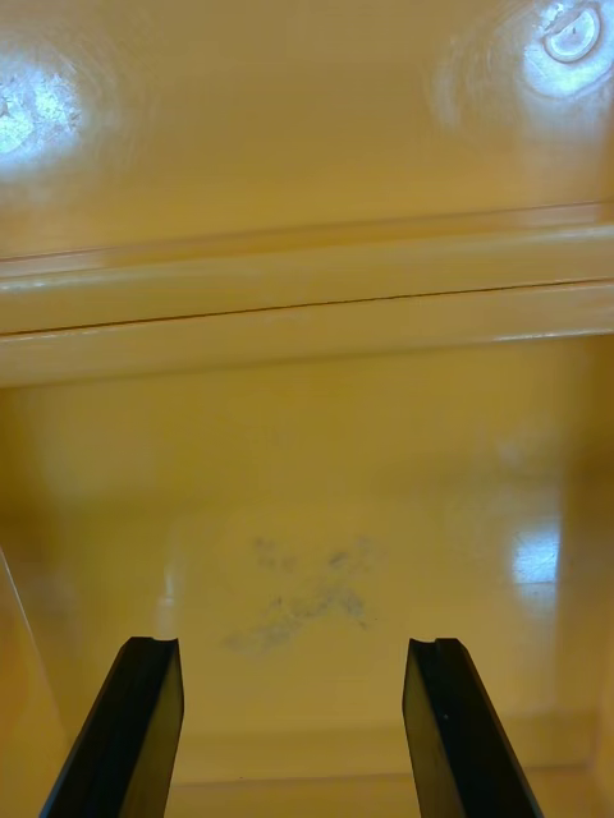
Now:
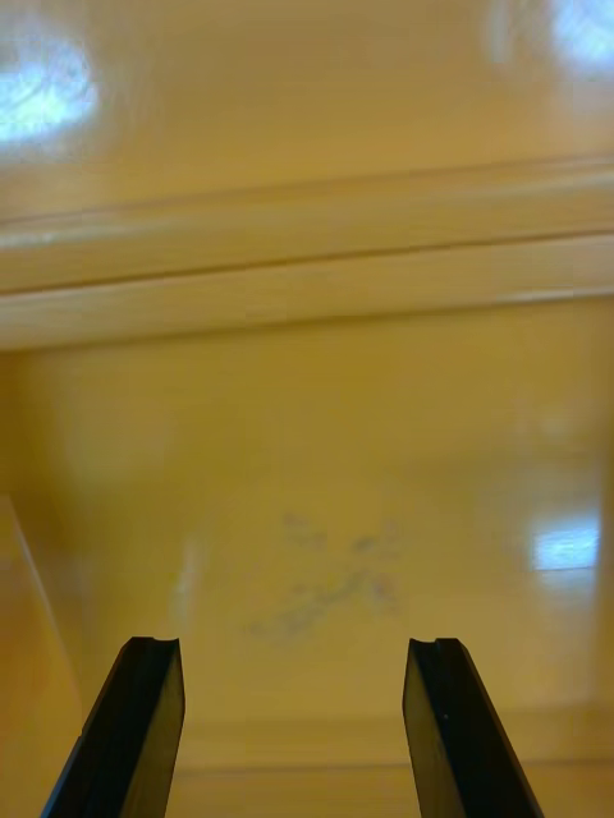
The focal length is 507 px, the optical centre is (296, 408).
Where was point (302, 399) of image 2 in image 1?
[281, 423]
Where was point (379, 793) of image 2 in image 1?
[357, 803]
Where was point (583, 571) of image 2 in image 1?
[545, 583]
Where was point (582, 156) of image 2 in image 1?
[529, 206]
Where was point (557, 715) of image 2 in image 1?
[525, 722]
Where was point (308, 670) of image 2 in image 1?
[288, 682]
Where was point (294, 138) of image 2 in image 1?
[273, 187]
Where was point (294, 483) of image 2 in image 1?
[274, 502]
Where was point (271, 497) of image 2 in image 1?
[252, 515]
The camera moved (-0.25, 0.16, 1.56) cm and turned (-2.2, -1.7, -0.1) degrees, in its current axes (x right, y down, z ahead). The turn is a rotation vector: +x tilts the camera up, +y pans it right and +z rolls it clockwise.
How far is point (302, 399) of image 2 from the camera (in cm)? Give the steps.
Match in image 1: (281, 423)
Lens distortion: small
Without the rotation = (281, 423) rotated by (2.2, 1.7, 0.1) degrees = (296, 404)
Parallax in x = 296 - 302 = -6 px, too small to triangulate
Estimated depth: about 20.6 cm
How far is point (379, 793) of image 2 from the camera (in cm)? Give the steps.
Match in image 1: (357, 803)
Lens distortion: too large to triangulate
Estimated depth: about 27.3 cm
